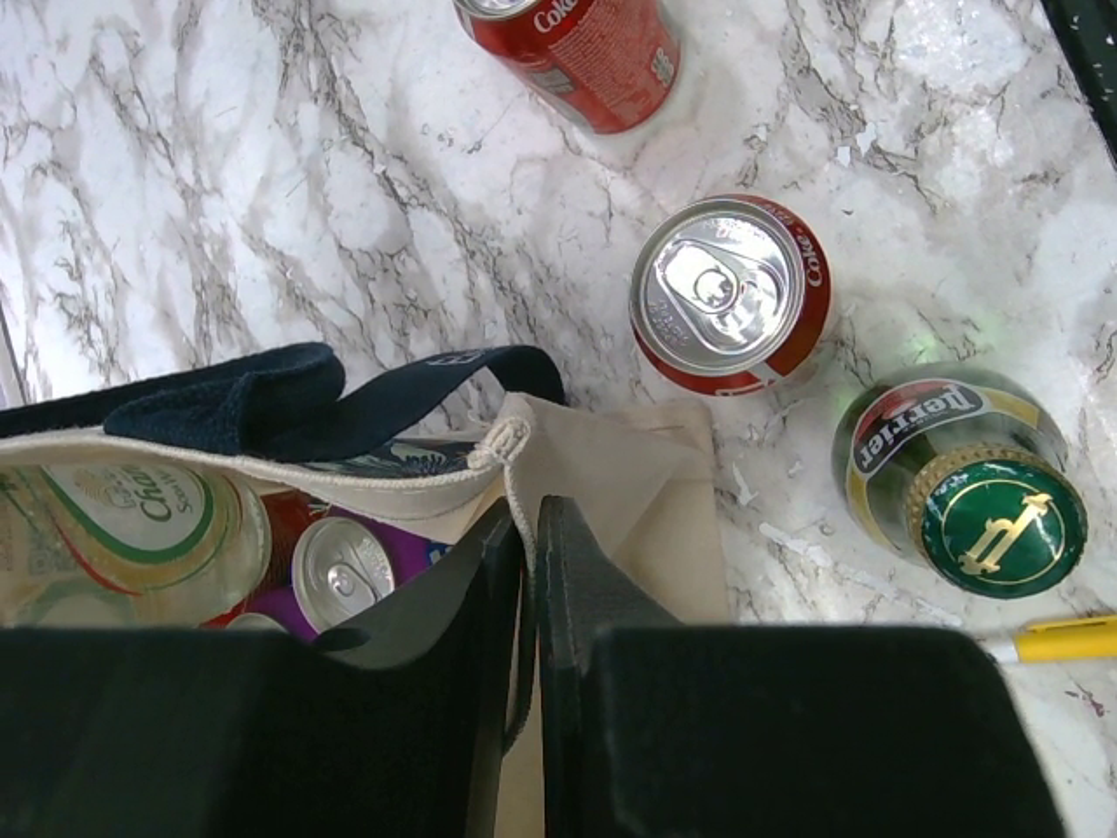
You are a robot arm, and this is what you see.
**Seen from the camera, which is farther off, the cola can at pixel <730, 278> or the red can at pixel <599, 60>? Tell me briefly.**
It's the red can.

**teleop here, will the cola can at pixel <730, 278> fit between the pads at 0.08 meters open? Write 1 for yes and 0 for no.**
1

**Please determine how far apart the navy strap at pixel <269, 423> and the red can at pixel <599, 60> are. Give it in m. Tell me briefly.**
Close to 0.19 meters.

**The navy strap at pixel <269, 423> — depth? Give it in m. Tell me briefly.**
Around 0.17 meters.

